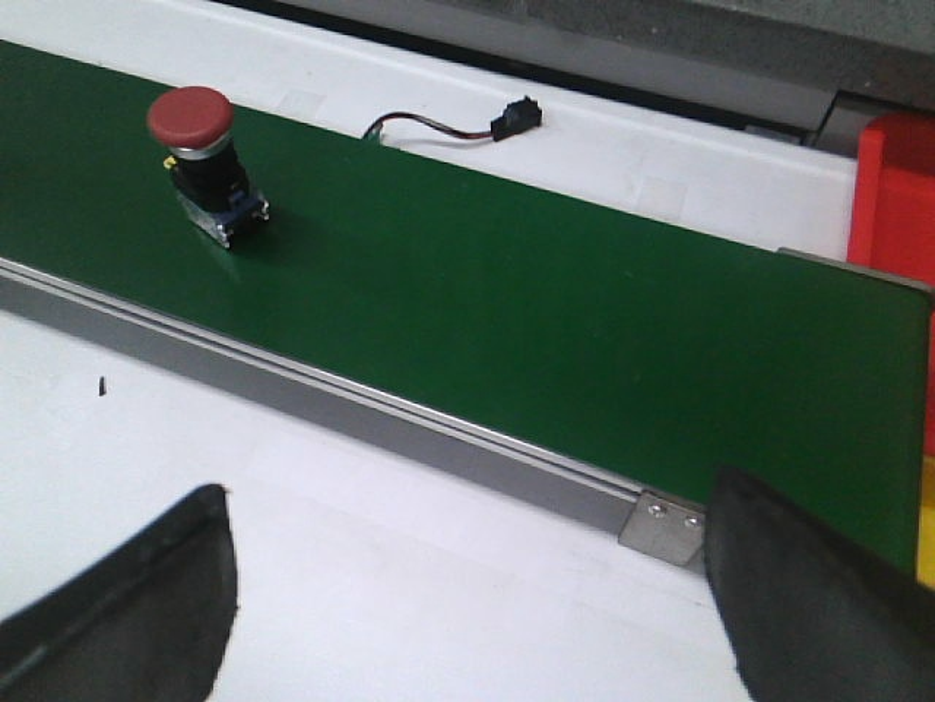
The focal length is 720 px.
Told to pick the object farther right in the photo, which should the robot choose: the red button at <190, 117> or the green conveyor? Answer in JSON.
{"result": "the green conveyor"}
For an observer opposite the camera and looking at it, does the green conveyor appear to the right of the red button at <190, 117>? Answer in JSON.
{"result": "no"}
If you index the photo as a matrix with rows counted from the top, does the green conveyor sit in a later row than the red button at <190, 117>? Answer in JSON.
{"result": "yes"}
